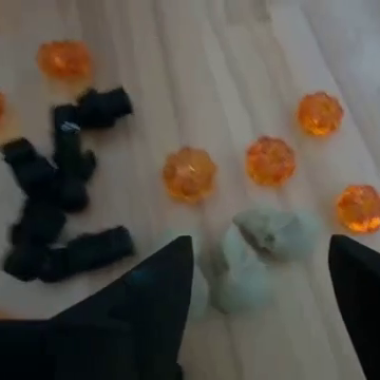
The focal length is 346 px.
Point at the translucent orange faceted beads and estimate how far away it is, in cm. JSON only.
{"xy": [190, 173], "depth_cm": 14.6}
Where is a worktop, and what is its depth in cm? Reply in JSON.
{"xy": [202, 63], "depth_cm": 18.2}
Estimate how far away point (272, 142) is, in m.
0.164
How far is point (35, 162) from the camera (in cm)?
13.4
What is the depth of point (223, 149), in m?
0.165
